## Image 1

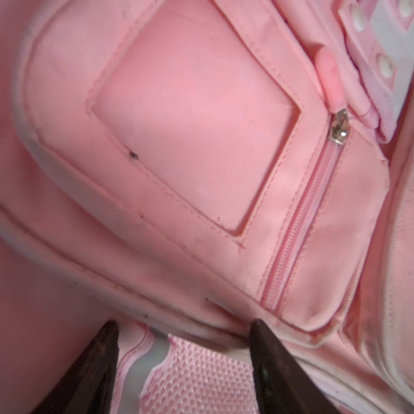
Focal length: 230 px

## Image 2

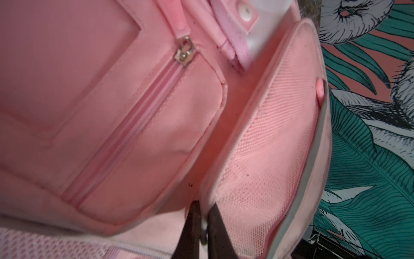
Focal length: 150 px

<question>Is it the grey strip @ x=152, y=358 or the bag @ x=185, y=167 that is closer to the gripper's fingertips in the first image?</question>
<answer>the grey strip</answer>
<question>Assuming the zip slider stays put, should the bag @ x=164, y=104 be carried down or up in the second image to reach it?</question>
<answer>up</answer>
